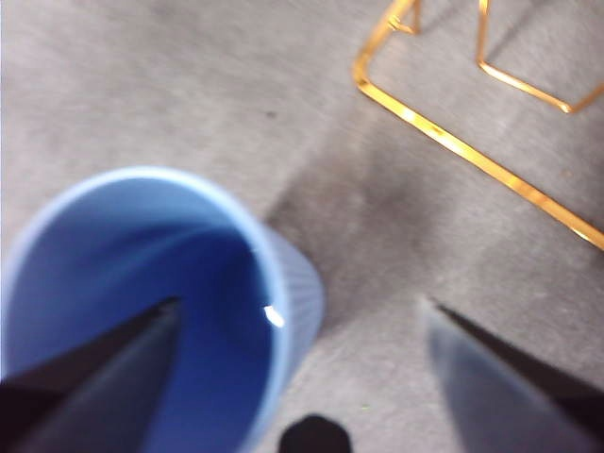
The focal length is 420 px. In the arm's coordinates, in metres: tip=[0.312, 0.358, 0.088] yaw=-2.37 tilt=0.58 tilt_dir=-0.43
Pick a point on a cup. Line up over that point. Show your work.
Cup: pixel (141, 282)
Going straight down, the gripper lands at: (309, 307)
Error right in the image ≈ -0.065 m
Error up in the image ≈ 0.008 m
Image right, in the arm's axes = (cos(yaw), sin(yaw)) = (cos(-2.37), sin(-2.37)) = (-0.717, -0.697)
Image up, in the arm's axes = (-sin(yaw), cos(yaw)) = (0.697, -0.717)
Move = error right × image right + error up × image up = -0.065 × (-0.717, -0.697) + 0.008 × (0.697, -0.717) = (0.052, 0.040) m
New position = tip + move = (0.312, 0.358) + (0.052, 0.040) = (0.364, 0.398) m
Length of the move = √(0.052² + 0.040²) = 0.066 m
Lined up already (within 0.02 m)? 0.066 ≥ 0.02, so no
